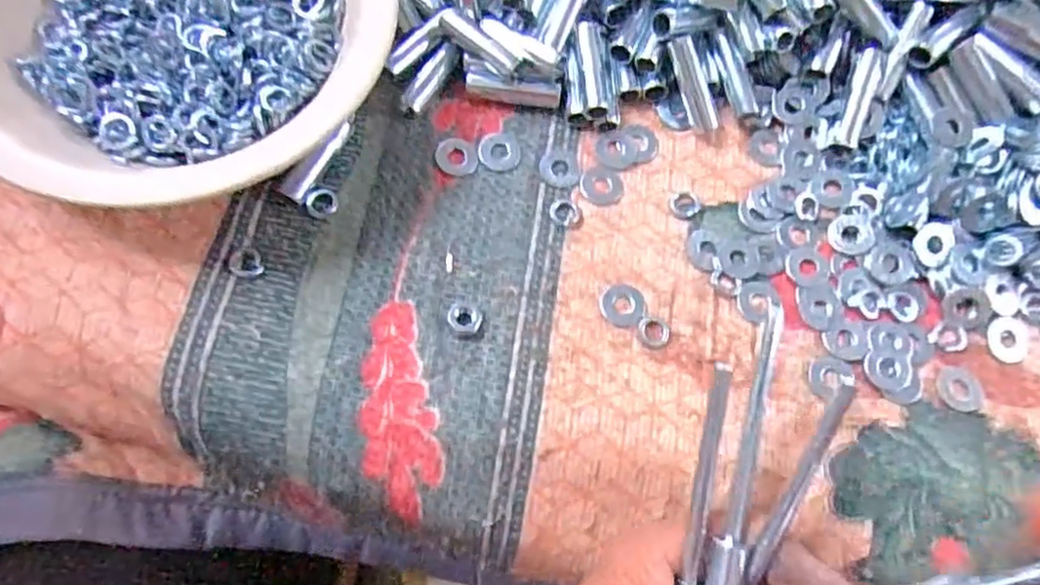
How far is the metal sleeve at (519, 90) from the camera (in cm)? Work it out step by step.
Opposite edges: (464, 85), (561, 97)
Physical size ~ 4.3 cm
Apparent size = sqrt((561 - 464)**2 + (97 - 85)**2) = 98 px
Focal length ~ 670 px
Distance from the camera = focal length * physical size / apparent size = 670 * 4.3 / 98 = 29.4 cm
